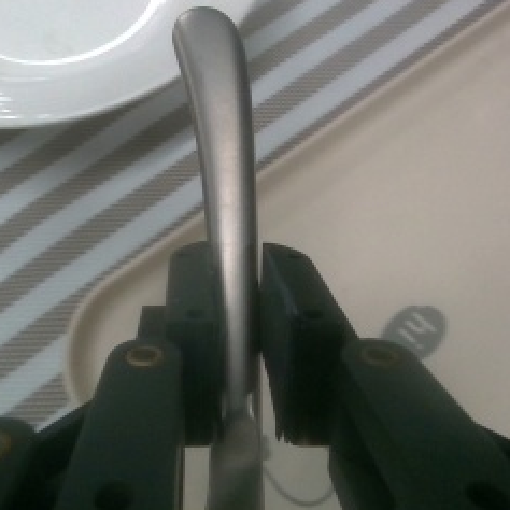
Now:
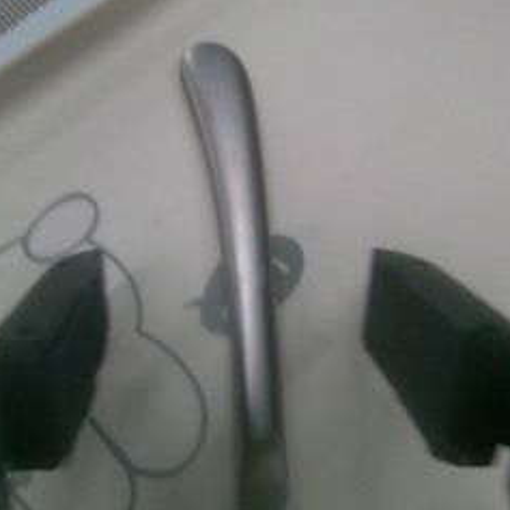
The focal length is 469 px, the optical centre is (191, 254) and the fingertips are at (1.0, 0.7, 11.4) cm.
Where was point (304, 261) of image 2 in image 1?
[445, 325]
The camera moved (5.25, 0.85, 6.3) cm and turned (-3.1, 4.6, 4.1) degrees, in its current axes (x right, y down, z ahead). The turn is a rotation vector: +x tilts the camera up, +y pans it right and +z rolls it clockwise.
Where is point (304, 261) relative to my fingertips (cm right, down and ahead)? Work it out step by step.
In image 1: (445, 325)
Lens distortion: small
Corrected for the turn = (445, 325) rotated by (3.1, -4.6, -4.1) degrees = (400, 281)
Parallax in x = 400 - 304 = 96 px
Pixels from centre = 400 - 191 = 209 px
Depth = (focal length * move right - pixels from centre * move ahead) / parallax = (469 * 5.25 - 209 * 6.3) / 96 = (2462.25 - 1316.7) / 96 = 1145.55 / 96 = 11.9 cm
Right of the camera = (x - centre x) * depth / focal length = (304 - 191) * 11.9 / 469 = 2.9 cm
Down from the camera = (y - centre y) * depth / focal length = (261 - 254) * 11.9 / 469 = 0.2 cm
From the fingertips = (right, down, depth) - fingertips = (2.9, 0.2, 11.9) - (1.0, 0.7, 11.4) = (1.9, -0.5, 0.5) cm
Between the fingers? maybe
